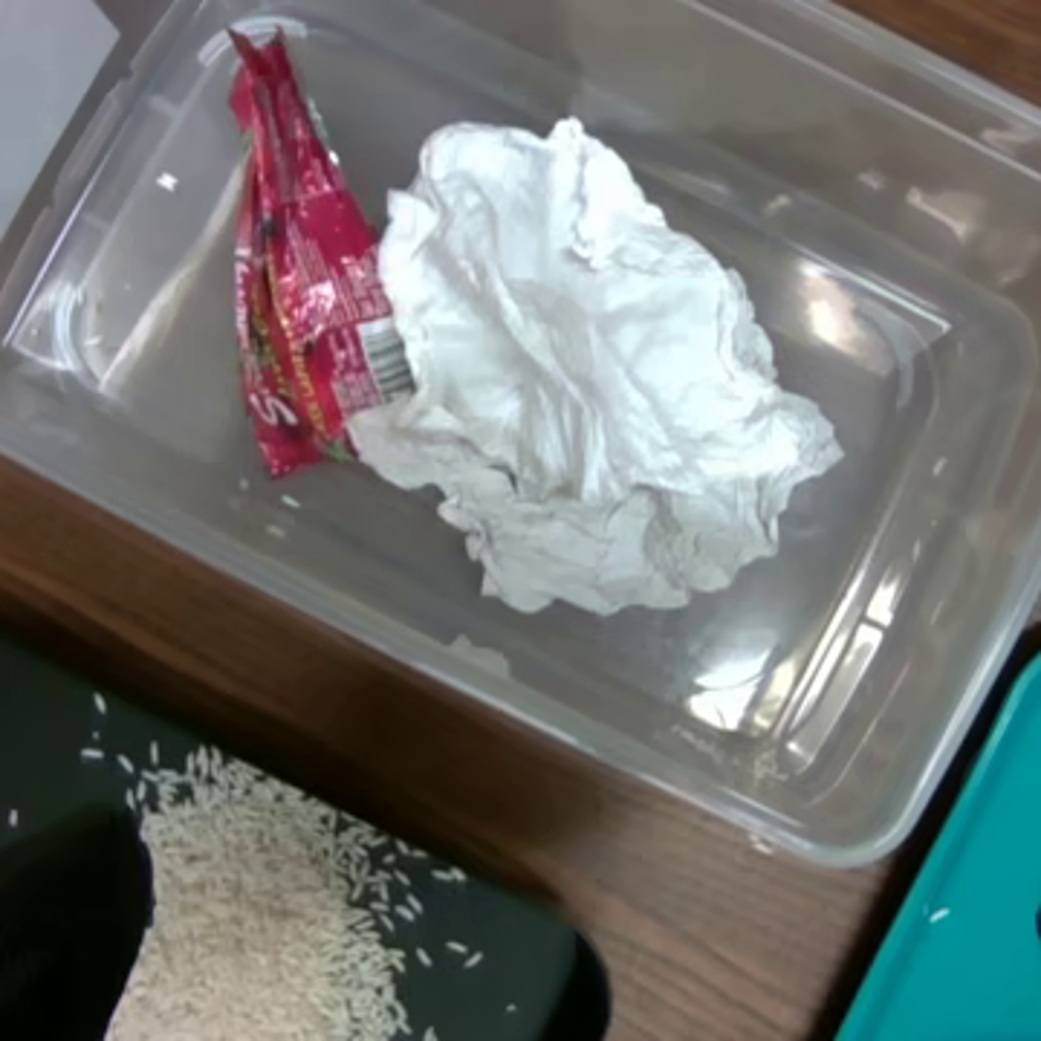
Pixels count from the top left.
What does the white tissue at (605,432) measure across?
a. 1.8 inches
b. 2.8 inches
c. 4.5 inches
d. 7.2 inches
c. 4.5 inches
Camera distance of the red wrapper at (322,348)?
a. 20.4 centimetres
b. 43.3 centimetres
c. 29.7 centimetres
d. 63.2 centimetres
c. 29.7 centimetres
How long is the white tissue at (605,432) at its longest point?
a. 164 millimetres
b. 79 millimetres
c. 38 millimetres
a. 164 millimetres
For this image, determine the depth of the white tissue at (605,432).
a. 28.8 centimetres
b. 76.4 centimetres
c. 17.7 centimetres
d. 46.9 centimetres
a. 28.8 centimetres
